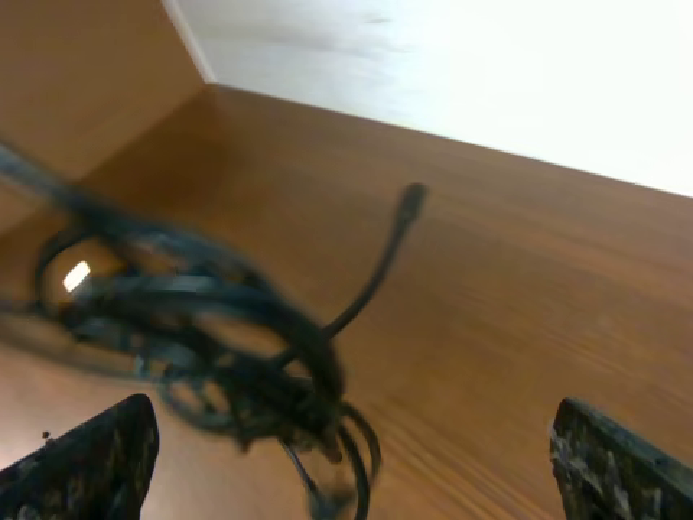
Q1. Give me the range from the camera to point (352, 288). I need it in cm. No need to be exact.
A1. Looks like 56 cm.

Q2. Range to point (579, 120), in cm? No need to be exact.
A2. 54 cm or so.

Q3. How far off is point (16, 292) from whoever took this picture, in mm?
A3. Roughly 725 mm from the viewpoint.

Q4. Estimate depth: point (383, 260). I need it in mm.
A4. Estimated at 563 mm.

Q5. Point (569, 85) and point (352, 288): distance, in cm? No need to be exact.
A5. That's roughly 34 cm.

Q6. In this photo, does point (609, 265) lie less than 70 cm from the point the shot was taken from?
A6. Yes

